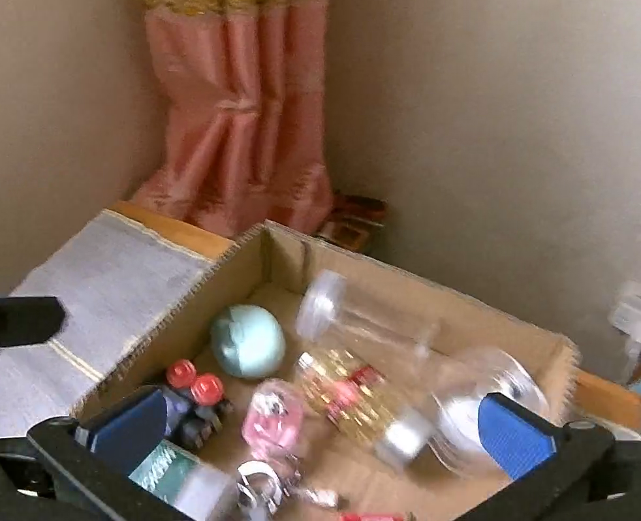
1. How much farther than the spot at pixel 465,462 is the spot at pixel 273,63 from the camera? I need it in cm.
31.5 centimeters
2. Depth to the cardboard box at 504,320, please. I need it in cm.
32.4 centimeters
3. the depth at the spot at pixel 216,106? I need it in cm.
63.9 centimeters
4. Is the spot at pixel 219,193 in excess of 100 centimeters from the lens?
No
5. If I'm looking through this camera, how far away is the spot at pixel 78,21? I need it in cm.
52.0 centimeters
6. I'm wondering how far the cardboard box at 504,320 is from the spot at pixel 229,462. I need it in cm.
21.0 centimeters
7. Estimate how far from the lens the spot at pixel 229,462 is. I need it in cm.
28.7 centimeters
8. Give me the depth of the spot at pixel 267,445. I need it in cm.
28.5 centimeters
